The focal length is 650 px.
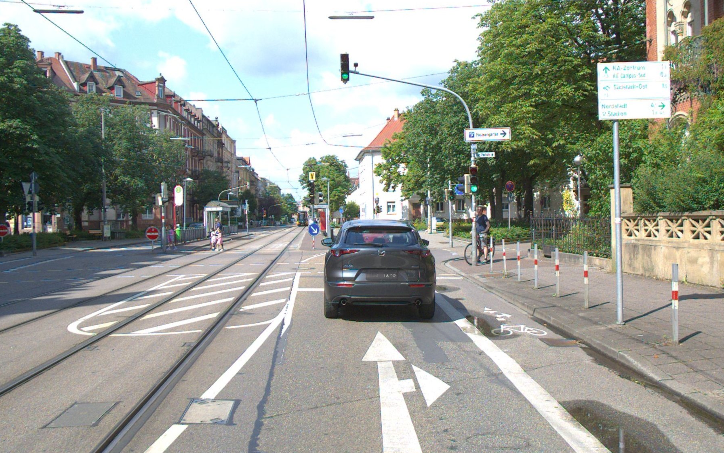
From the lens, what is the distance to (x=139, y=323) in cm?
985

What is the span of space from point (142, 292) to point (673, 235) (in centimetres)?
1148

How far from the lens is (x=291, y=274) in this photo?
59.8 ft

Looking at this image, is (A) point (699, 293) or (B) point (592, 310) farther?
(A) point (699, 293)

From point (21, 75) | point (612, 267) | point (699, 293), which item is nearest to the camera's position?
point (699, 293)

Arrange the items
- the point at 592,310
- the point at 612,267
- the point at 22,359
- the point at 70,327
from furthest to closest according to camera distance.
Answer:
the point at 612,267 → the point at 592,310 → the point at 70,327 → the point at 22,359

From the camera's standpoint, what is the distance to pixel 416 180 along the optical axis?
70716mm

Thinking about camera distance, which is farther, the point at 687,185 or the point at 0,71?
the point at 0,71

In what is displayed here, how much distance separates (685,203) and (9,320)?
12624 mm

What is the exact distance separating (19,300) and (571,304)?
430 inches

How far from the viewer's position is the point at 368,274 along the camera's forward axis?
9720mm

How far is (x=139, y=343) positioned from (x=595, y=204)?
13.5 metres

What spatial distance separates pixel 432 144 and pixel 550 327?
31.1 m

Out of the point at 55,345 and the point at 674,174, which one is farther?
the point at 674,174

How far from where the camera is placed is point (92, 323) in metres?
9.95

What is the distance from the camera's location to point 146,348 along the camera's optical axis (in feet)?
25.8

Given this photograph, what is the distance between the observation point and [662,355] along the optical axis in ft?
23.4

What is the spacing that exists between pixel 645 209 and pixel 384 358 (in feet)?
32.0

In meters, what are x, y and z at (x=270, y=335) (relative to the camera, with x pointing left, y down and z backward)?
(1.20, 1.37, -8.64)

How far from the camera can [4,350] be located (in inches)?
317

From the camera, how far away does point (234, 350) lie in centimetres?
768

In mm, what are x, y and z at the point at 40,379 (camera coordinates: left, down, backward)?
(3127, 1419, -6432)

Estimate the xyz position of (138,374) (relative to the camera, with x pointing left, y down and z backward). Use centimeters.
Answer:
(223, 141, -659)
